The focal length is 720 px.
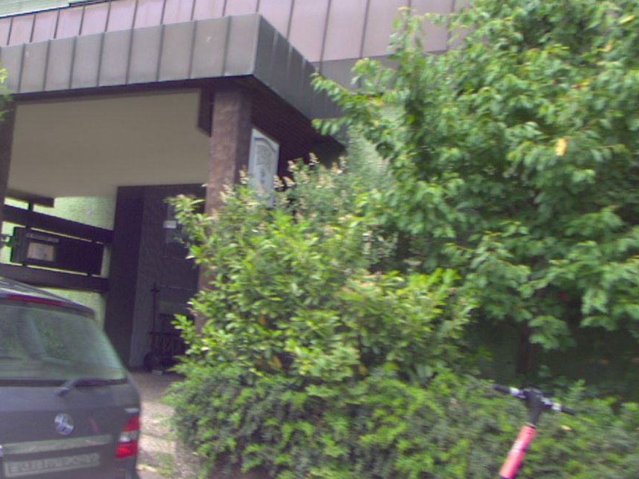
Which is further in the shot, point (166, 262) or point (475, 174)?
point (166, 262)

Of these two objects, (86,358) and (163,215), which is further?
(163,215)

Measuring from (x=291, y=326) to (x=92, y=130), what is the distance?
2.94 m

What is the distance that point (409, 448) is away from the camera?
16.6 feet

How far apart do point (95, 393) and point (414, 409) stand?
2.72 m

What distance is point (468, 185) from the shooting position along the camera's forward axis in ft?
20.4

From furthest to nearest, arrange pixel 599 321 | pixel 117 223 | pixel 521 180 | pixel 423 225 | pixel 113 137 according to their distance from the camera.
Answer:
pixel 117 223, pixel 113 137, pixel 521 180, pixel 423 225, pixel 599 321

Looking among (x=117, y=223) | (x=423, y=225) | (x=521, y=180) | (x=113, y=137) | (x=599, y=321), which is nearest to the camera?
(x=599, y=321)

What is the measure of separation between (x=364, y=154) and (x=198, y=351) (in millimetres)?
2254

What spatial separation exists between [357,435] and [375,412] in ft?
0.89

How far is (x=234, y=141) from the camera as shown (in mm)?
6417

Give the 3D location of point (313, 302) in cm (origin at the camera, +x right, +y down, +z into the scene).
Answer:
(-6, 48, 577)

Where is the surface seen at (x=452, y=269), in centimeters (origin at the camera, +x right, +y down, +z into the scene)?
(106, 25, 624)

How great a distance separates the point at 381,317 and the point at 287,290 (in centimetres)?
74

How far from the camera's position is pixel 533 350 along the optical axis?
678 cm

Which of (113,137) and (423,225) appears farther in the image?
(113,137)

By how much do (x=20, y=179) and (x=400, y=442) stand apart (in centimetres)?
469

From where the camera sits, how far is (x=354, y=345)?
5528mm

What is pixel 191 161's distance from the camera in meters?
6.54

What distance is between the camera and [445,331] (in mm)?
6013

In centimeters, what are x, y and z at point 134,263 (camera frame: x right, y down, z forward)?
(-263, 32, 1006)

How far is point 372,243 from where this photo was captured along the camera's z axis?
614cm

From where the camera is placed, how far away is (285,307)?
5668 mm
